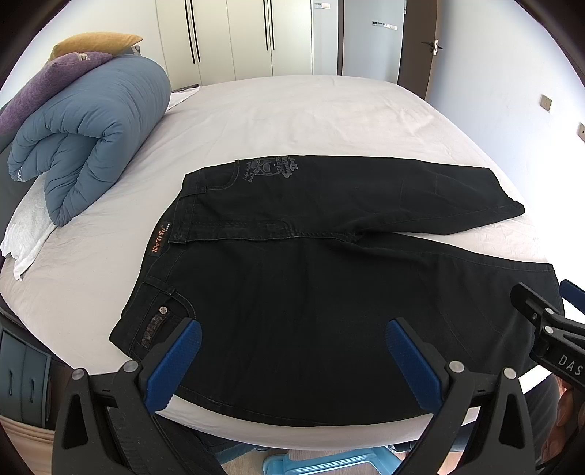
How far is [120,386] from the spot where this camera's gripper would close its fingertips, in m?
0.101

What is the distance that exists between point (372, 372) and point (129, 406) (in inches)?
6.83

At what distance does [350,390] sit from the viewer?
0.496 feet

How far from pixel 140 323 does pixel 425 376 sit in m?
0.223

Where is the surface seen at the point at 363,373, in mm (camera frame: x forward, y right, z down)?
(158, 60, 100)

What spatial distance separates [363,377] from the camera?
0.156 m

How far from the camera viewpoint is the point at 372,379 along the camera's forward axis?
155mm

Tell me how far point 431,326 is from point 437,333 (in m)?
0.010

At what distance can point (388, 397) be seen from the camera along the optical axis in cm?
14.5

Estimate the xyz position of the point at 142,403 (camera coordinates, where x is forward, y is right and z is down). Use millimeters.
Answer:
(41, -41, 42)

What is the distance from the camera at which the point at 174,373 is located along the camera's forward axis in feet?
0.228

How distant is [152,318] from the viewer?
17.9cm

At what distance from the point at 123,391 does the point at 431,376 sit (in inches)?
3.87

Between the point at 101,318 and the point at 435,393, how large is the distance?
0.302 m

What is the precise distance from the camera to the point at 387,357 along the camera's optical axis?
16.4 centimetres

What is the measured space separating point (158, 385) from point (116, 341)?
16.6 cm

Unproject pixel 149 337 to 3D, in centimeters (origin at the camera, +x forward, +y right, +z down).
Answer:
(16.7, -12.9, 7.9)

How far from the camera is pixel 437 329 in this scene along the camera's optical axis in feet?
0.567

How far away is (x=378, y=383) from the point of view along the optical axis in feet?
0.500
